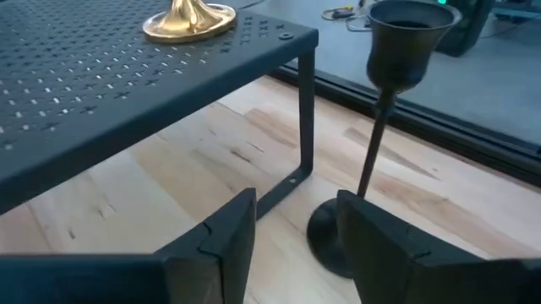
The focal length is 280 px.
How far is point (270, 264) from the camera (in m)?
0.20
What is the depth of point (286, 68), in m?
0.39
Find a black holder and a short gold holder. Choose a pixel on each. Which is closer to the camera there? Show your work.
Black holder: at (399, 17), depth ≈ 10.6 cm
Short gold holder: at (194, 21), depth ≈ 17.0 cm
Comparison: 10.6 < 17.0
Closer: black holder
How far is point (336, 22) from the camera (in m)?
2.96
